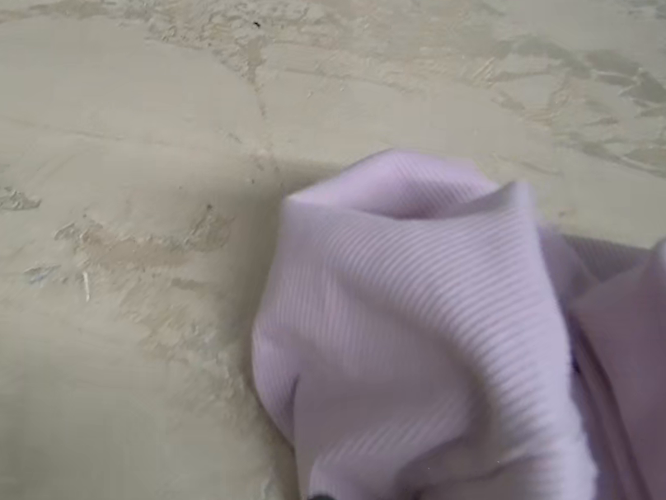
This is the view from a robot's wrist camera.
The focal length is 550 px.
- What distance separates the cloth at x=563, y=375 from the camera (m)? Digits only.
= 0.134
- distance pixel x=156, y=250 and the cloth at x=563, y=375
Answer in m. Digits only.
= 0.140
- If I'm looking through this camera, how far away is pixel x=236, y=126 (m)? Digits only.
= 0.273
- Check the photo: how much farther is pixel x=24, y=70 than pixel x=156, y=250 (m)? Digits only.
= 0.038
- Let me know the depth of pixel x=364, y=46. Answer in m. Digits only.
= 0.342
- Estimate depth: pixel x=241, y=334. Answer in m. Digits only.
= 0.208
